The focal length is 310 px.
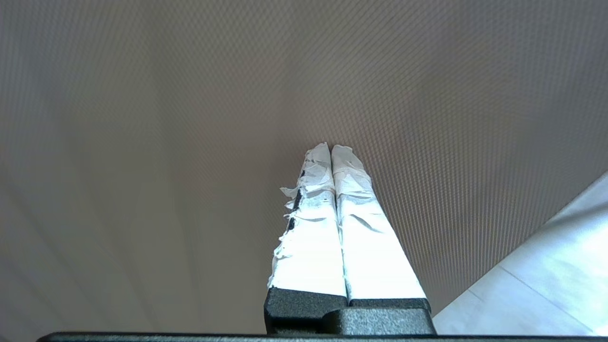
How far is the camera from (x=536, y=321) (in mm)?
963

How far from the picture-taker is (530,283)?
3.493 feet

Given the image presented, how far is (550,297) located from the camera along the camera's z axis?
104.1 cm

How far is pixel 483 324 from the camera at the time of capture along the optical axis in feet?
3.013

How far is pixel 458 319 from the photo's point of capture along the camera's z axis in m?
0.913

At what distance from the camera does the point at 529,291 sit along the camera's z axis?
1.041 metres

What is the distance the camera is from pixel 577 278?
3.704 feet

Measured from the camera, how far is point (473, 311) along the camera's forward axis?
0.942m

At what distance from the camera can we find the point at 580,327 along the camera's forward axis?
3.198ft
